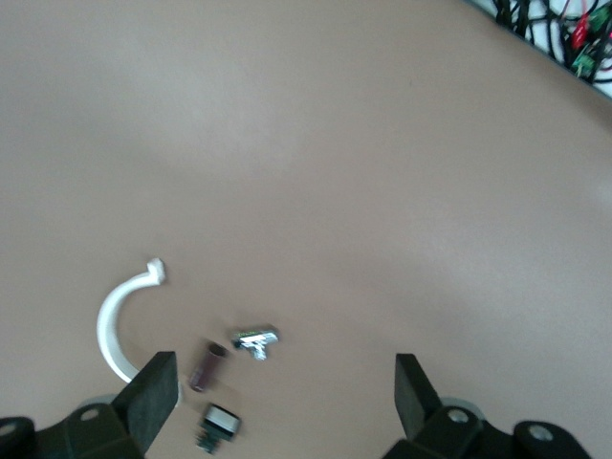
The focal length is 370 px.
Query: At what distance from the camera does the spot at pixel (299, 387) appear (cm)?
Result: 51.7
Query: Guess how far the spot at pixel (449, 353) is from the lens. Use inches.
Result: 19.9
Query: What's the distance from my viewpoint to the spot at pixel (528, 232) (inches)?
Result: 19.1
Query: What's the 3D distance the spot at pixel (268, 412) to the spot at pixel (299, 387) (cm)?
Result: 5.9
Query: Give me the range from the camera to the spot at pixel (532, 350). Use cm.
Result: 50.3
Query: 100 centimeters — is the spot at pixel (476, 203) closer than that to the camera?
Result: yep
